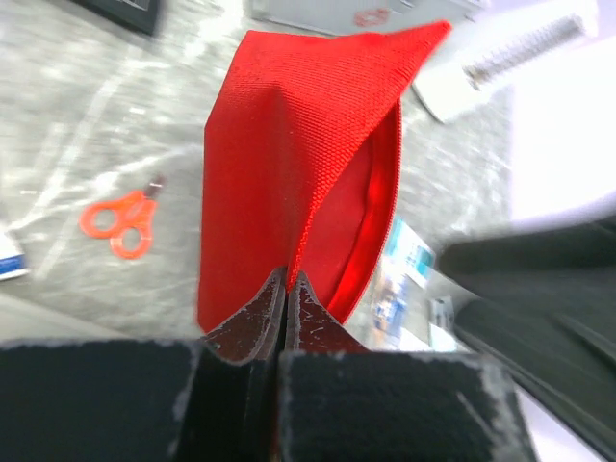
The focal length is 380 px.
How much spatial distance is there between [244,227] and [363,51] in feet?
0.27

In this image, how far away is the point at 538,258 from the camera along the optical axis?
0.536 feet

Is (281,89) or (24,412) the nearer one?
(24,412)

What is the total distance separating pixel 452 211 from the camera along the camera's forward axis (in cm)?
59.2

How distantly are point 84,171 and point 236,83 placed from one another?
0.17m

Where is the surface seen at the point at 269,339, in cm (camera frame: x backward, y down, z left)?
(-8.1, 2.3, 0.8)

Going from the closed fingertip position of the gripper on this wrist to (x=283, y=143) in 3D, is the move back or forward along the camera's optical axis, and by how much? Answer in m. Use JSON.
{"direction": "back", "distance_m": 0.019}

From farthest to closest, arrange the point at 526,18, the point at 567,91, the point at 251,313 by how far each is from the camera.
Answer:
the point at 567,91, the point at 526,18, the point at 251,313

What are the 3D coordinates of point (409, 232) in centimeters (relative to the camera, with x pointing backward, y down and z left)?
(-51.0, -0.1, -13.9)

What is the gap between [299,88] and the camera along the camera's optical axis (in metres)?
0.13

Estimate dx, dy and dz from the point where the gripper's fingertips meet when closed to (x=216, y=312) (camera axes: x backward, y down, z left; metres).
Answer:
(-0.039, 0.022, 0.039)

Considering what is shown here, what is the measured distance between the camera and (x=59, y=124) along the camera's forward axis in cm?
25.1

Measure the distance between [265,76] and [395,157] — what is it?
0.07 metres

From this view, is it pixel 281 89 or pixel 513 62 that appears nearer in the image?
pixel 281 89

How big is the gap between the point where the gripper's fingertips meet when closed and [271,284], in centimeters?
2.7

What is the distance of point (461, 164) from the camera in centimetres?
62.1

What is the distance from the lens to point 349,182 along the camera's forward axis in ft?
0.60

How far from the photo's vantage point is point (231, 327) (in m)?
0.09

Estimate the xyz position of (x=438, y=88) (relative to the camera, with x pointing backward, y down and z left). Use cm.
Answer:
(-52.0, -20.2, -18.3)

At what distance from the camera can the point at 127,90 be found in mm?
282

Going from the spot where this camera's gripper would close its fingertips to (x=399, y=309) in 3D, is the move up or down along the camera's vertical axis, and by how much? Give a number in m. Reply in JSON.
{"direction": "down", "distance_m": 0.074}

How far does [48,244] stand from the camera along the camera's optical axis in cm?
24.4

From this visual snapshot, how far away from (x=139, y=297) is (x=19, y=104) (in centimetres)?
14.9

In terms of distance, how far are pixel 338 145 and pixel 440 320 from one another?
49.2 cm

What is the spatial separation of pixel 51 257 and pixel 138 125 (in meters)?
0.11

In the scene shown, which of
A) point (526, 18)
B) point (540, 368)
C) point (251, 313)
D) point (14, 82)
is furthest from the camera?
point (526, 18)

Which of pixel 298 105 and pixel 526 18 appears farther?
pixel 526 18
